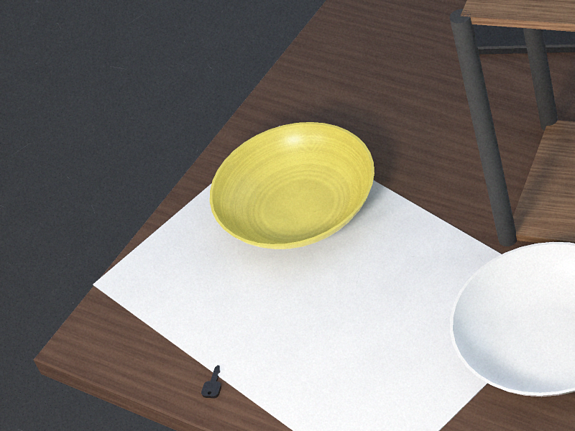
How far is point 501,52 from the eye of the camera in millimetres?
2000

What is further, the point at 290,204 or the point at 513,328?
the point at 290,204

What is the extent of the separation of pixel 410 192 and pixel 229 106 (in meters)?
1.344

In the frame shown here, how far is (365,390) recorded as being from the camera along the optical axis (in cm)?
172.6

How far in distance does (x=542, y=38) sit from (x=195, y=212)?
1.386 ft

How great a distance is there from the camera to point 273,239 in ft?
6.168

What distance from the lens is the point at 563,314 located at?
1.727 meters

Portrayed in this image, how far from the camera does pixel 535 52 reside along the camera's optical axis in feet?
5.982

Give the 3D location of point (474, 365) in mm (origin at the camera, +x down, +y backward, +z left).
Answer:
(142, -1678, -176)

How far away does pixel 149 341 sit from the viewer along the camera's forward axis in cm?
183.5

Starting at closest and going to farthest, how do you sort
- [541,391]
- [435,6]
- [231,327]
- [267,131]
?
[541,391] → [231,327] → [267,131] → [435,6]

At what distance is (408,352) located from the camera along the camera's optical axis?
5.726 ft

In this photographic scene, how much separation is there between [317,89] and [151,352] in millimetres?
395

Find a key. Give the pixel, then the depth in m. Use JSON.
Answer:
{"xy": [212, 385], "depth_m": 1.770}

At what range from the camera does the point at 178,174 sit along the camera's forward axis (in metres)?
3.115

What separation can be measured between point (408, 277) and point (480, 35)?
350mm

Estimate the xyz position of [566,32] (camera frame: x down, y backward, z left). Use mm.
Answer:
(-204, -1986, -311)

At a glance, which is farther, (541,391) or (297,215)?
(297,215)
